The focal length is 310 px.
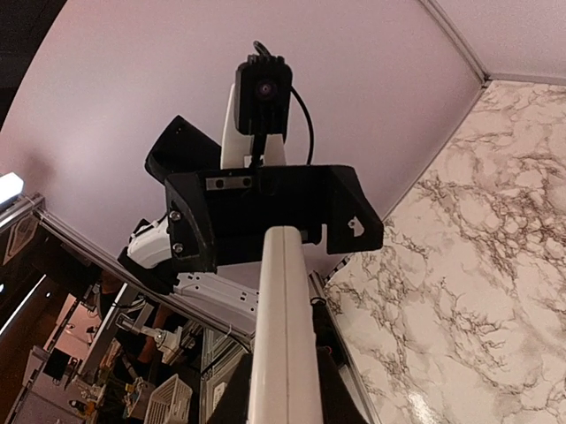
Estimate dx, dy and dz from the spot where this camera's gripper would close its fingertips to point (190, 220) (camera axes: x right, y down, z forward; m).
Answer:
(-0.048, -0.046, 0.066)

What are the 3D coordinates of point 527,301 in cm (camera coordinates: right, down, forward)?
(34.6, 12.6, 30.8)

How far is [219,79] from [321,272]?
0.549 metres

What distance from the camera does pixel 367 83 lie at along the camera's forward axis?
65.7 cm

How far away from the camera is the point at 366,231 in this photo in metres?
0.172

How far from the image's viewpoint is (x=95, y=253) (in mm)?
694

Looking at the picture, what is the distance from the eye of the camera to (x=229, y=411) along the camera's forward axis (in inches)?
2.39

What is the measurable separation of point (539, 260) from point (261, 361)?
0.461 meters

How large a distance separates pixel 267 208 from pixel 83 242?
0.677 m

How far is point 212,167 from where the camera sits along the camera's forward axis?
28.2cm

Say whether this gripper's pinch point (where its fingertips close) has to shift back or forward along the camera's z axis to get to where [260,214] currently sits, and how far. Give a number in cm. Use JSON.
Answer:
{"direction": "forward", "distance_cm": 13.3}

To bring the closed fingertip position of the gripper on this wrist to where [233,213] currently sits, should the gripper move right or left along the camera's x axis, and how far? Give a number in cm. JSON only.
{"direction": "left", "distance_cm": 3.3}

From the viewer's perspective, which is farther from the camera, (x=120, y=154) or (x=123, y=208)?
(x=123, y=208)

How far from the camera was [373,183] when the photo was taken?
0.734 meters

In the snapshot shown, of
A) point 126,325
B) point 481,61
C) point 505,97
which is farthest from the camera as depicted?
point 126,325

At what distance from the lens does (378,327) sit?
0.521m

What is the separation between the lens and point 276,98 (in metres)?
0.195

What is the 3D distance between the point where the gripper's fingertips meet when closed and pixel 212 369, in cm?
98.7

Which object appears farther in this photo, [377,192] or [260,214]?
[377,192]

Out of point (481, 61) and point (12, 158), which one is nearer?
point (12, 158)

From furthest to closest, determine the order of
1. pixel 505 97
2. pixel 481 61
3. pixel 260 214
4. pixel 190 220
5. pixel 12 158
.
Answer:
1. pixel 481 61
2. pixel 12 158
3. pixel 505 97
4. pixel 260 214
5. pixel 190 220

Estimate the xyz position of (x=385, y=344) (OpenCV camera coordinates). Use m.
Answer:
(0.192, 0.238, 0.480)

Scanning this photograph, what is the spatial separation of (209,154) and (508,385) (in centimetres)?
45.3

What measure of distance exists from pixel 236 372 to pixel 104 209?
72.4 centimetres

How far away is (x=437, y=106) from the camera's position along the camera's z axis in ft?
2.279

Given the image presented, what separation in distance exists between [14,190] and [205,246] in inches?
27.97

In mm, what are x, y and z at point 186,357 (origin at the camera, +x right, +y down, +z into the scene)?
(-421, 690, 1274)
